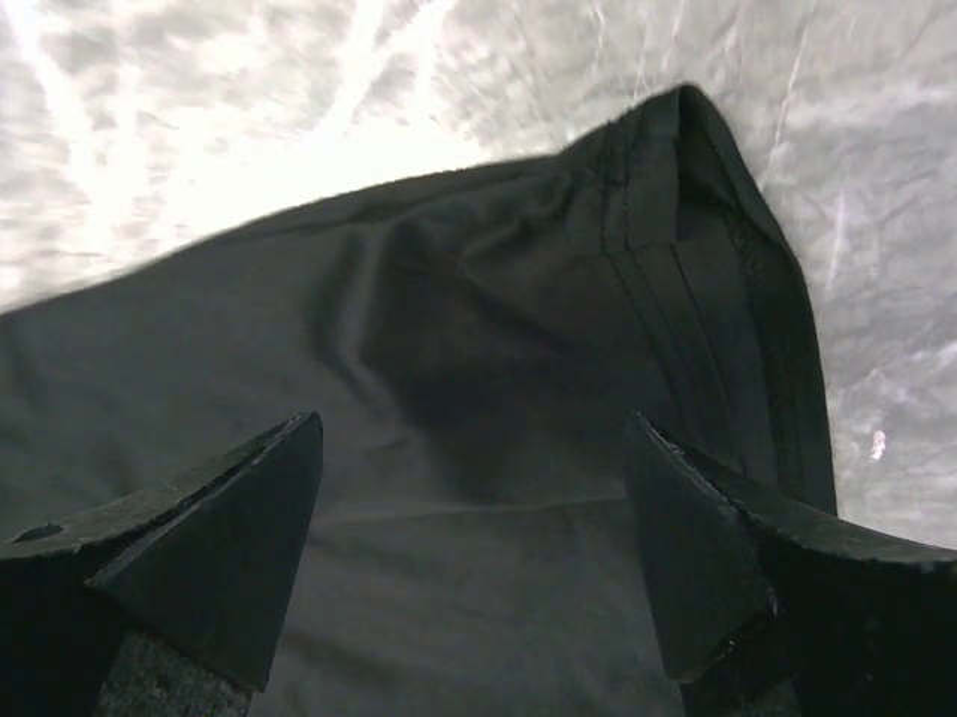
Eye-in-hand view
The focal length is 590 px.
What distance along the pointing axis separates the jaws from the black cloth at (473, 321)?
Approximately 1.8 in.
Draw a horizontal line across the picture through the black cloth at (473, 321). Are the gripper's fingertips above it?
No.
